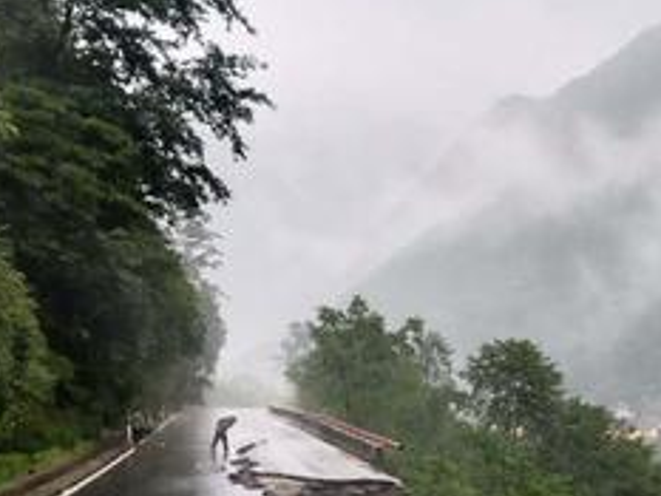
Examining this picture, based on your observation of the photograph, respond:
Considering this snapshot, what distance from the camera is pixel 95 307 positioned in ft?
117

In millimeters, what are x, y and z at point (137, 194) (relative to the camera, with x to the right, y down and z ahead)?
(-4957, -1354, 34377)

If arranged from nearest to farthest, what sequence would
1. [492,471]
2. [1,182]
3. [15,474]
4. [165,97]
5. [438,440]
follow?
[15,474] < [1,182] < [165,97] < [492,471] < [438,440]

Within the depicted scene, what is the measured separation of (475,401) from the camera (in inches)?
2832

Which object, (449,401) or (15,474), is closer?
(15,474)

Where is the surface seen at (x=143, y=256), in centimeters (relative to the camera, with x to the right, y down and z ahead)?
(-480, 28, 3405)

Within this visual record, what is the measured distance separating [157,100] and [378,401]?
3916cm

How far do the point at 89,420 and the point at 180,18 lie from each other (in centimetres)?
1131

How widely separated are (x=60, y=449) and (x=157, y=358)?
73.1ft

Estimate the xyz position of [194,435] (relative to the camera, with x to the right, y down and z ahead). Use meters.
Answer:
(-5.10, 7.18, 48.56)

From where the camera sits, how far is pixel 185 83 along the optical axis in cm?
3493

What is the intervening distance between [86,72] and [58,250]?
5690 mm

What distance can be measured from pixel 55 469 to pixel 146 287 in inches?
445

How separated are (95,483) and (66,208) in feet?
25.3

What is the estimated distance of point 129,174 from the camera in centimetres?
3308

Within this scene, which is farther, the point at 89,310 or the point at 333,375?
the point at 333,375

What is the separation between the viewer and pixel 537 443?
64.9m

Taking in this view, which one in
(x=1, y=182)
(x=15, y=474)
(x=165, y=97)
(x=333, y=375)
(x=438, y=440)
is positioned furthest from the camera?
(x=333, y=375)

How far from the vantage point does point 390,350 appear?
78893 millimetres

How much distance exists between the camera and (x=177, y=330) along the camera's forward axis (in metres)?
52.9

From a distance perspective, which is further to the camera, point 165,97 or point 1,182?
point 165,97

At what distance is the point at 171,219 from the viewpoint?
38.0 meters

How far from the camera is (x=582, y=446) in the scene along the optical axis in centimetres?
6375
